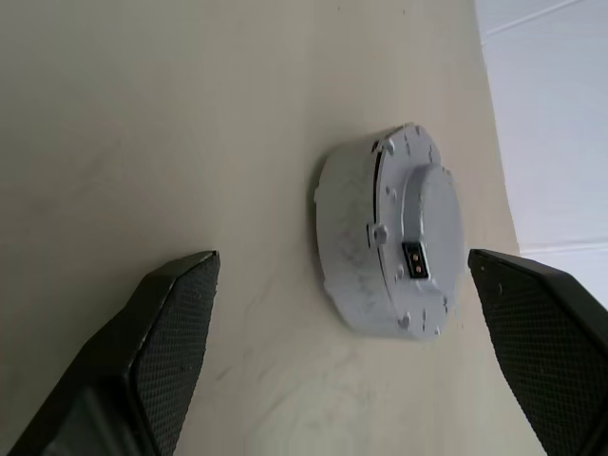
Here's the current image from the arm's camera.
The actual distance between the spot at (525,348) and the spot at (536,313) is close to 0.012 meters.
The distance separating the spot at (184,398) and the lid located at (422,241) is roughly 0.092 meters.
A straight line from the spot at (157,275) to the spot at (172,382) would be 0.021 meters long.
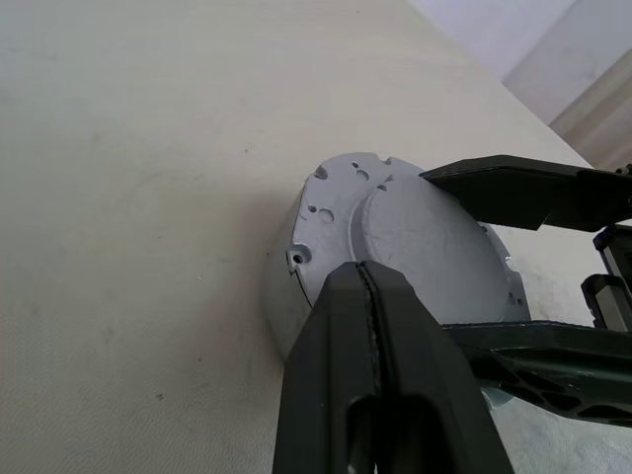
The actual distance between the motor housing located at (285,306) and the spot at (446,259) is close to 0.054 meters.
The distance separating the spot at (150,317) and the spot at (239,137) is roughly 0.096 meters.
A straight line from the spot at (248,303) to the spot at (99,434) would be 0.054 meters long.
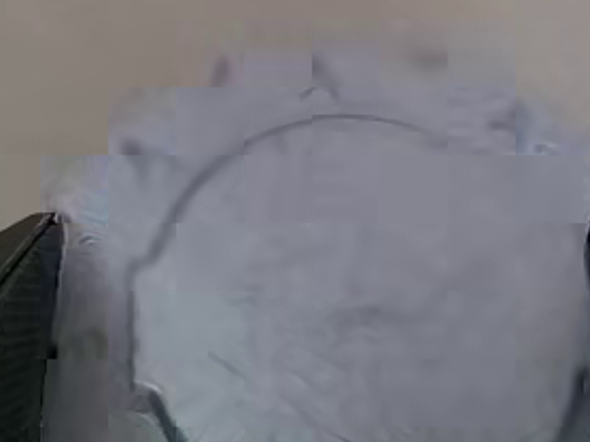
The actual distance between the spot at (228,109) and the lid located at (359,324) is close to 0.033 meters.
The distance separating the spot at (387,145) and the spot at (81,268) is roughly 0.040 meters.
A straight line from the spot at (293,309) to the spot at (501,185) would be 0.030 meters long.
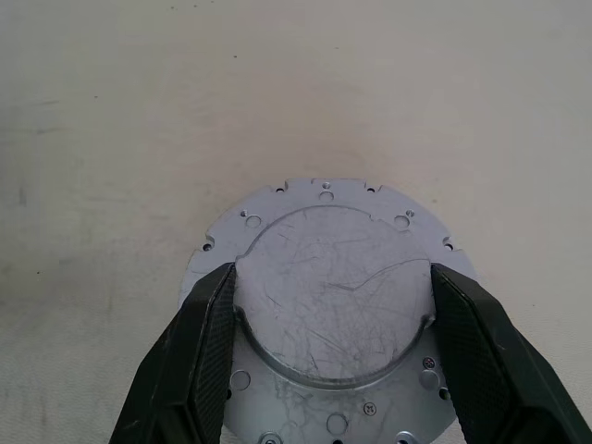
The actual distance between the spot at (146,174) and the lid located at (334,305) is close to 0.115 meters.
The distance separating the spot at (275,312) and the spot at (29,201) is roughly 0.130 meters.
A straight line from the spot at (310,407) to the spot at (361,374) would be 0.014 meters long.
